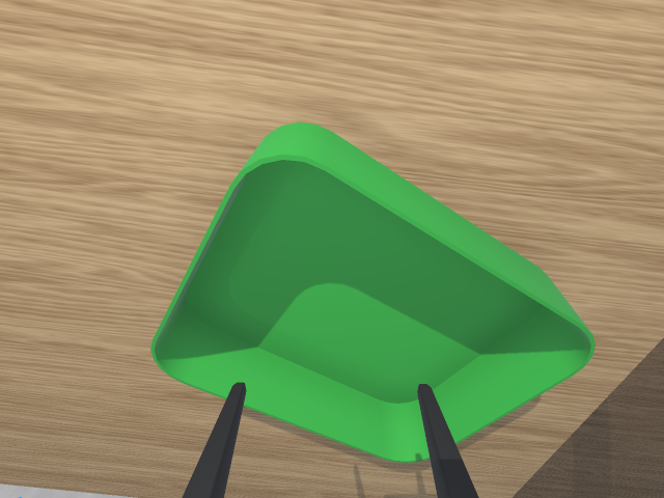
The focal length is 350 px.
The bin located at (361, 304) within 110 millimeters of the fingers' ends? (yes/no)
No
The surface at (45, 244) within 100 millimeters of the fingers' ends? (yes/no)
No
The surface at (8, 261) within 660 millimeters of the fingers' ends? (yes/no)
Yes
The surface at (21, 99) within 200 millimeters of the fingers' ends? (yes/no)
No
